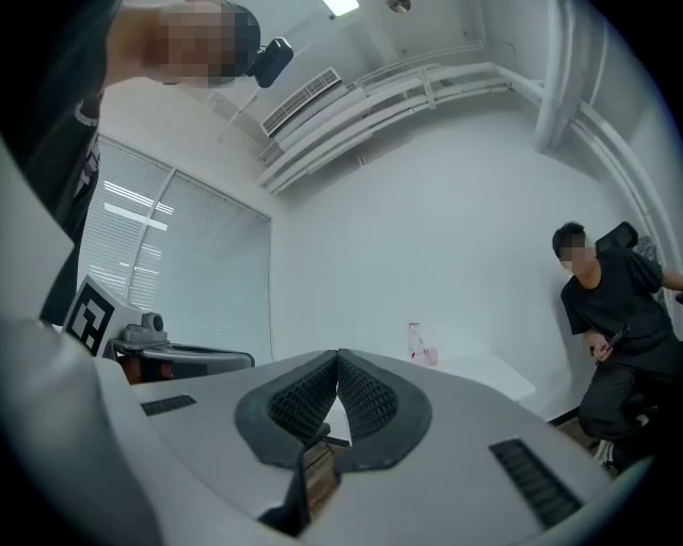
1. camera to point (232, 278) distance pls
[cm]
123.4 cm
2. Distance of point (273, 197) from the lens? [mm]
1915 mm
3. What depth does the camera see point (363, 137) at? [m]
1.379 m
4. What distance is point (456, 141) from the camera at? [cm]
109.4 cm
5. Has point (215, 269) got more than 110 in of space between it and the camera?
nope
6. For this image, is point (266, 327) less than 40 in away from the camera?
nope
